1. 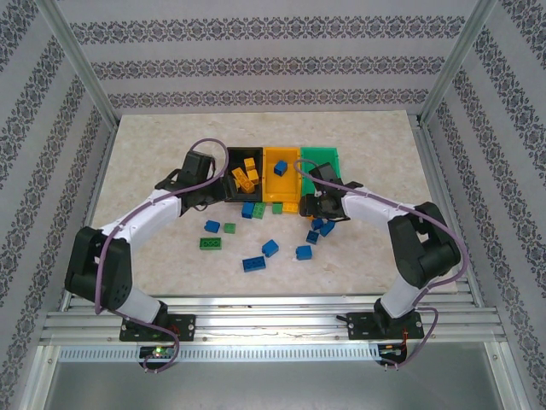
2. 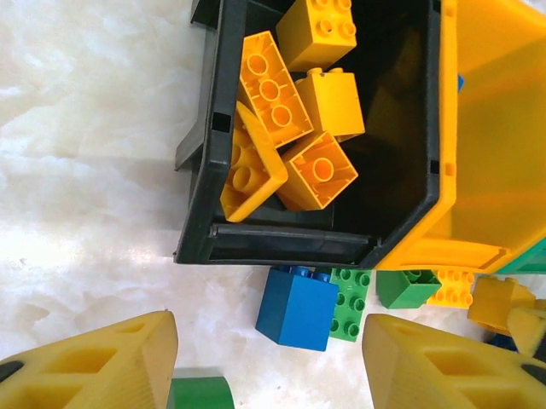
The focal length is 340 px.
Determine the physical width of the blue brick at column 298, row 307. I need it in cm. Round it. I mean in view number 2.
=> 4
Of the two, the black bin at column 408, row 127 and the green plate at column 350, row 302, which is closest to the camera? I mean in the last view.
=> black bin
